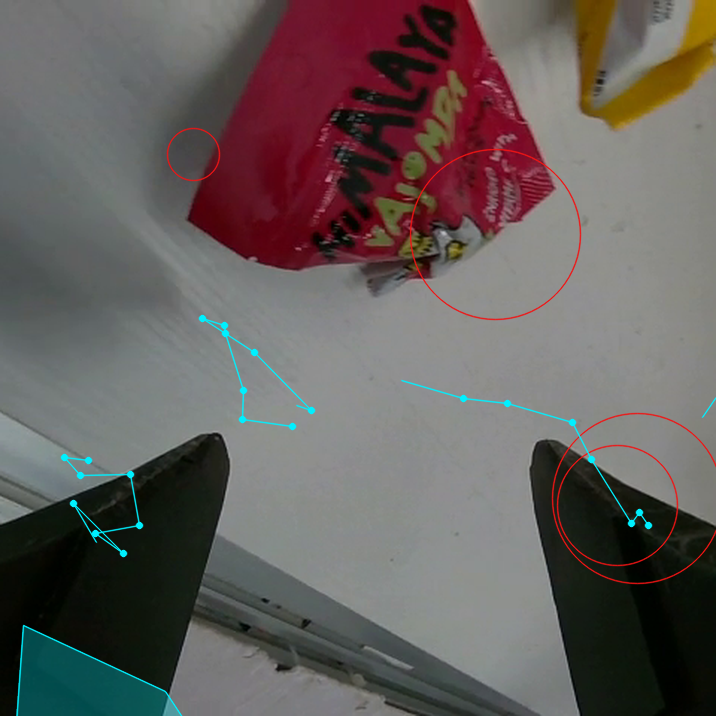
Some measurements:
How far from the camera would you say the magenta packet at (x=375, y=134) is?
14cm

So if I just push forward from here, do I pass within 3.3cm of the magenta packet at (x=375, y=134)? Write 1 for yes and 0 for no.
0

